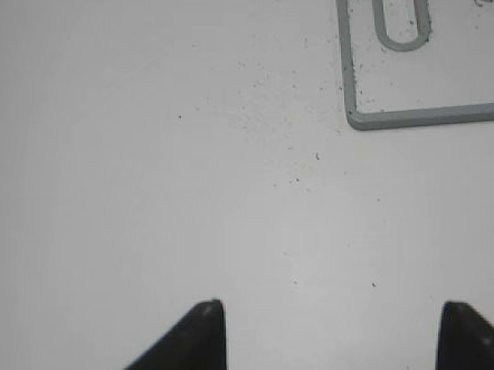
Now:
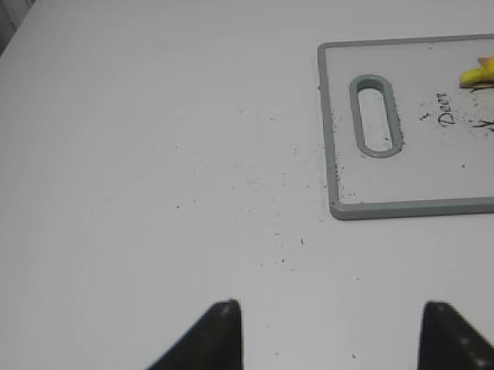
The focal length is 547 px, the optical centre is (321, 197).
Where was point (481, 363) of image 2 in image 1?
on the gripper
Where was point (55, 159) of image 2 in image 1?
[39, 58]
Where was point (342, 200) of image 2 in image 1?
[360, 108]
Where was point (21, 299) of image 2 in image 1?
[30, 226]
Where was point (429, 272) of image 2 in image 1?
[454, 191]
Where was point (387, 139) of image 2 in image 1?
[412, 23]
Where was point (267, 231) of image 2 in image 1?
[278, 146]
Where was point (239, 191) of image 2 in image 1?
[245, 97]
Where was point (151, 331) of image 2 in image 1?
[165, 260]
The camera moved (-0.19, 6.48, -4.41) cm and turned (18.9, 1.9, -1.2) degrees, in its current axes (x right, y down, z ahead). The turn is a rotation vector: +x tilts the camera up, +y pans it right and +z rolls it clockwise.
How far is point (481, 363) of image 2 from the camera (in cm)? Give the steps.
Match in image 1: it moves with the camera, so can't triangulate
Estimated depth: about 9.0 cm
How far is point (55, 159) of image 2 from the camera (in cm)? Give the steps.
Match in image 1: (39, 58)
Lens distortion: small
Without the rotation = (39, 58) rotated by (-18.9, -1.9, 1.2) degrees = (25, 235)
Disparity in y = 235 - 159 = 76 px
Pixels from centre = 235 - 197 = 38 px
Depth = (focal length * move down - pixels from centre * move ahead) / disparity = (547 * 6.48 - 38 * (-4.41)) / 76 = (3544.56 - (-167.58)) / 76 = 3712.14 / 76 = 48.8 cm
